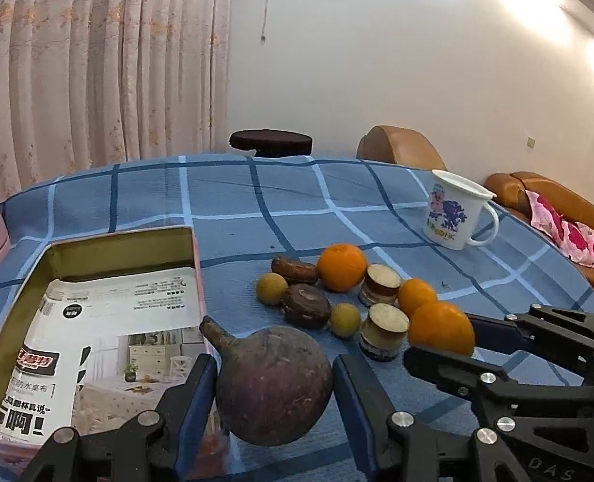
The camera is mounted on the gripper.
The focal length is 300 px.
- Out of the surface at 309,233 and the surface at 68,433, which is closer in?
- the surface at 68,433
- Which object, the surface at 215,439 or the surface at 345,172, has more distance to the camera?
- the surface at 345,172
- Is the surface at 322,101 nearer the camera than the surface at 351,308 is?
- no
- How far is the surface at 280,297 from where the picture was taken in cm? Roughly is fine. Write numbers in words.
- twenty-three centimetres
